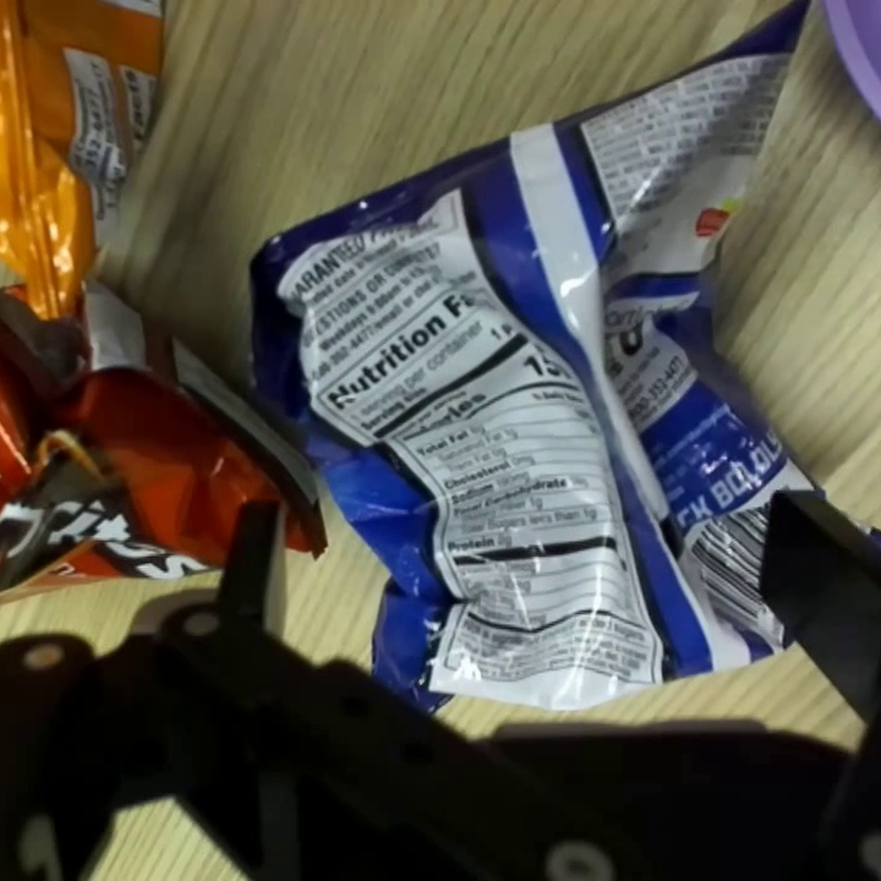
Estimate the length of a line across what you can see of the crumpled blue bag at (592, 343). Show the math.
True span ≈ 11.3 cm
Opposite edges: (504, 137), (732, 667)
Span in pixels = √((732 - 504)² + (667 - 137)²) = 577 px
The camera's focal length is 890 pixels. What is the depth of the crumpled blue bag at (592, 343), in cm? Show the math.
Depth = focal length · true span / span in pixels = 890 · 11.3 / 577 = 17.4 cm
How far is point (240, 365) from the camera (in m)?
0.240
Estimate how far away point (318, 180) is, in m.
0.215
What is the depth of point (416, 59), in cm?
19.9
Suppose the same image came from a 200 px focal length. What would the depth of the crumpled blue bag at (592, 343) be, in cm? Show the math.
Depth = focal length · true span / span in pixels = 200 · 11.3 / 577 = 3.9 cm
